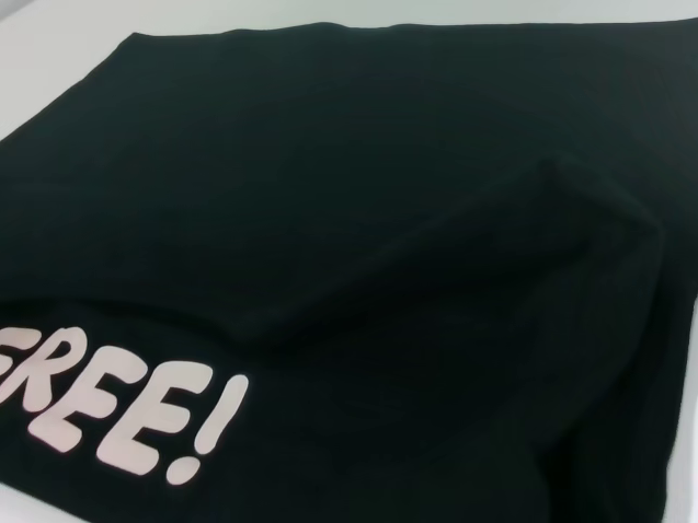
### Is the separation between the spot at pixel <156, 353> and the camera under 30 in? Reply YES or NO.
YES

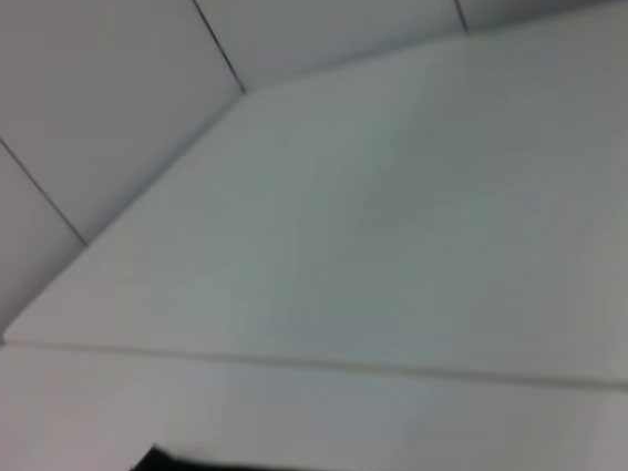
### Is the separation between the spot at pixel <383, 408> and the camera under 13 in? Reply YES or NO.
NO

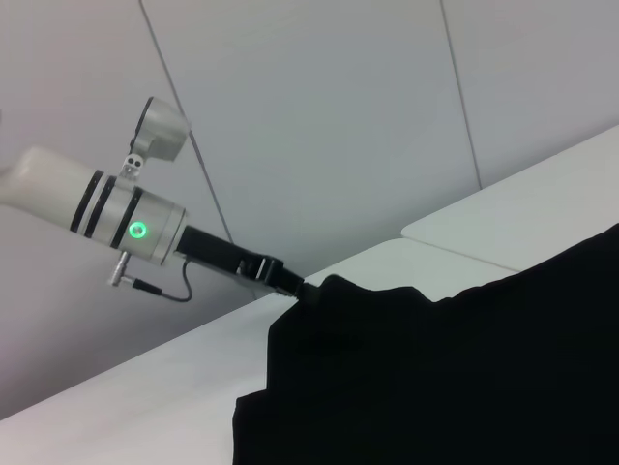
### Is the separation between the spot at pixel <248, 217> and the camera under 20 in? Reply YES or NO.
NO

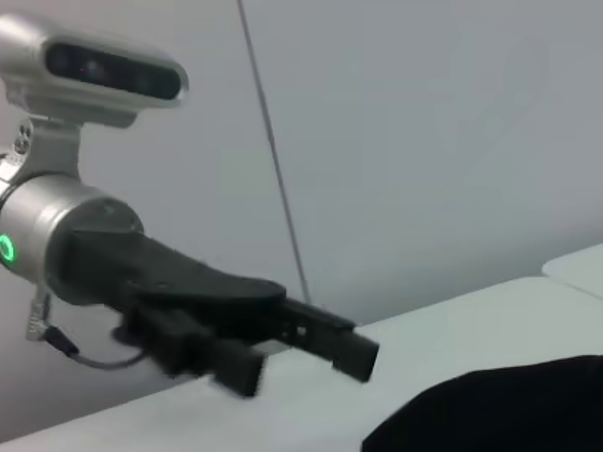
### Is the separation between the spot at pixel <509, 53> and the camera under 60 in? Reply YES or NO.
YES

